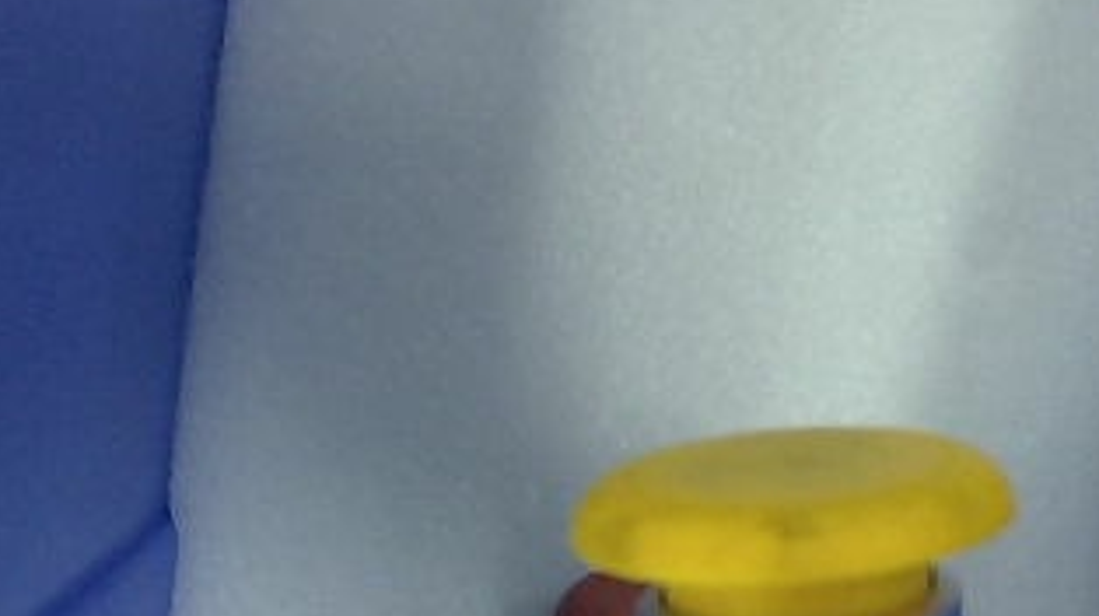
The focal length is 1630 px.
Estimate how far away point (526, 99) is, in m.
0.215
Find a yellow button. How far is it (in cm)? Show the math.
Pixel: (782, 537)
Endpoints: (572, 535), (992, 535)
Apparent span = 992 - 572 = 420 px
Physical span ≈ 3.8 cm
Distance from the camera = focal length * physical span / apparent span = 1630 * 3.8 / 420 = 14.7 cm
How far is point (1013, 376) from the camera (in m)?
0.226
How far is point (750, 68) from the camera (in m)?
0.215
